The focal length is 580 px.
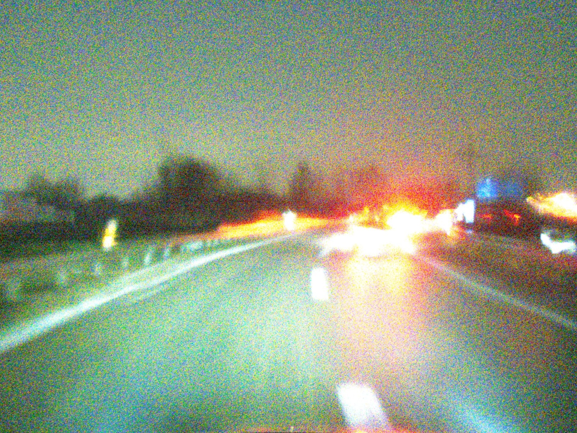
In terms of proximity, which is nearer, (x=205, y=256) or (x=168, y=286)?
(x=168, y=286)

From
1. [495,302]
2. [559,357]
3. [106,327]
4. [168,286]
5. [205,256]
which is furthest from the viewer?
[205,256]

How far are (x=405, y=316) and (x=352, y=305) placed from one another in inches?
44.5

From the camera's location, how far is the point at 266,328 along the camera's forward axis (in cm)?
809

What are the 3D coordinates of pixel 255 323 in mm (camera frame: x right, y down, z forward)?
(-490, 1497, 8574)

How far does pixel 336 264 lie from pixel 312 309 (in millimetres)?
9415

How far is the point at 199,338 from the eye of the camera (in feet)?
24.2

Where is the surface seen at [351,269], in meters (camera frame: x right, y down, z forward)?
(1.86, 1.47, 17.15)

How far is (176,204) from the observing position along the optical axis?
36.7m

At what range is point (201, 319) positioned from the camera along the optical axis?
865 centimetres

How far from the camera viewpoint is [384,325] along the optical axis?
28.2 feet

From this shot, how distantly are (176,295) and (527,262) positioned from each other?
514 inches

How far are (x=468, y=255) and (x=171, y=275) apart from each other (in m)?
16.6

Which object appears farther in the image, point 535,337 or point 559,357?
point 535,337

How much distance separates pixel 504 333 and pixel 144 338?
499 cm

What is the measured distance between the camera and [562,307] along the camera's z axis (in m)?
11.2

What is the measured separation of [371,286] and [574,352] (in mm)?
6310

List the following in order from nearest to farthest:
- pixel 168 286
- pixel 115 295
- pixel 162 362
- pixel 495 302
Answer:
pixel 162 362, pixel 115 295, pixel 495 302, pixel 168 286

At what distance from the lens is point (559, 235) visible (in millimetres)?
17223

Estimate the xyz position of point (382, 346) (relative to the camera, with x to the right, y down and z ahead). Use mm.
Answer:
(1155, 1537, 7224)

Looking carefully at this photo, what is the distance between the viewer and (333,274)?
51.4 ft

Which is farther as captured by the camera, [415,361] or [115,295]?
[115,295]

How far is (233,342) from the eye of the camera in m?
7.20
